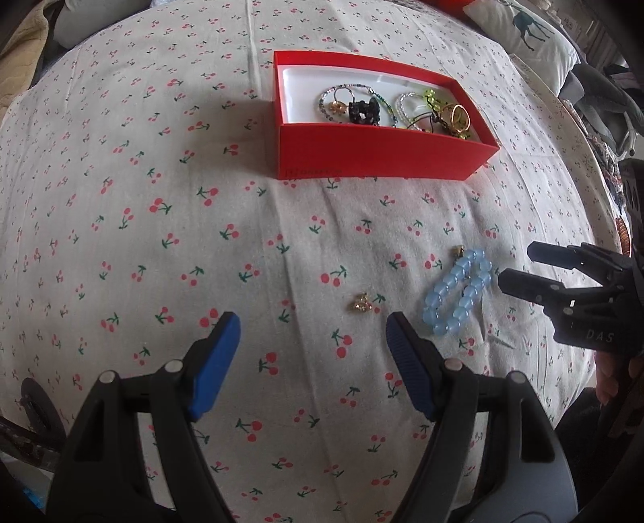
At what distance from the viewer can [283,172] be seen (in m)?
0.164

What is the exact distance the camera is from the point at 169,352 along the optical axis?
0.123 meters

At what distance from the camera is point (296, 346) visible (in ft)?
0.447

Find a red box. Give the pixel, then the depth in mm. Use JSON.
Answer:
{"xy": [386, 159], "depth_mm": 162}

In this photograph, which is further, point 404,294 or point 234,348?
point 404,294

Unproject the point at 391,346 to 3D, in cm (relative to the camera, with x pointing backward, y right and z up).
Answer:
(-10.3, 3.6, -4.2)

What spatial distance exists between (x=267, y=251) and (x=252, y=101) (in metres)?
0.141

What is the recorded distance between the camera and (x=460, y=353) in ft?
0.469

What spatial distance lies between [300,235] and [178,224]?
0.081 m

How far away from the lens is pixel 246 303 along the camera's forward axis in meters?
0.140

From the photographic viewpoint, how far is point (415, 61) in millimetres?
257

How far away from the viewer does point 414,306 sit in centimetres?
15.5

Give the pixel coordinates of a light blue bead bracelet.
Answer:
(459,291)

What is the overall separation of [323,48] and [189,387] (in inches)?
12.96

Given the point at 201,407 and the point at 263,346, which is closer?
the point at 201,407

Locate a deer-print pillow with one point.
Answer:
[527,36]

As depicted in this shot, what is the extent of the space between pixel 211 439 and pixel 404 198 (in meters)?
0.215

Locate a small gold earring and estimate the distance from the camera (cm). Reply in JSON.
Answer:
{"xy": [361, 302], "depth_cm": 15.3}

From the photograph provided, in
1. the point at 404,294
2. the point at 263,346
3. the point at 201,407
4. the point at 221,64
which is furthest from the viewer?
the point at 221,64

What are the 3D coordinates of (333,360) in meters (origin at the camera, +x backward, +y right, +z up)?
(-0.136, 0.013, -0.063)

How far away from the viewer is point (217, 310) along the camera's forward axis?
0.135m
